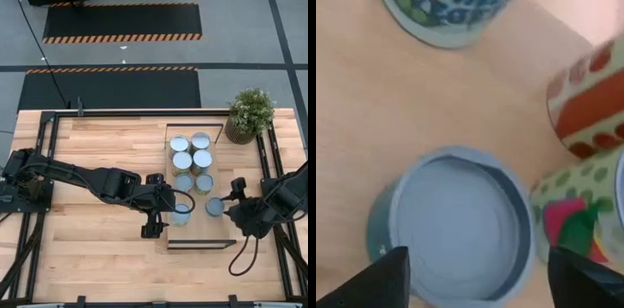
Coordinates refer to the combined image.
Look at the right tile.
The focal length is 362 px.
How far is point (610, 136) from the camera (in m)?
0.19
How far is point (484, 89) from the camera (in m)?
0.20
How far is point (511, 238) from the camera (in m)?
0.15
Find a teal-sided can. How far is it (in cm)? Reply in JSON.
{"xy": [455, 230], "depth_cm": 13.7}
